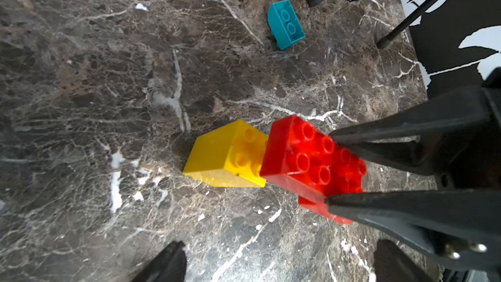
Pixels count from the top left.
Are the gripper fingertips closer than 0.4m to the blue brick @ [283, 22]? Answer yes or no.

Yes

What planar move lines the claw up with the tall yellow lego brick @ [225, 157], no forward motion (meters)? Number only. Use signs: + is left and up.

(0.03, 0.00)

Along the approach axis only, how far from the fingertips to the tall yellow lego brick @ [225, 157] (meters)? Number only.

0.05

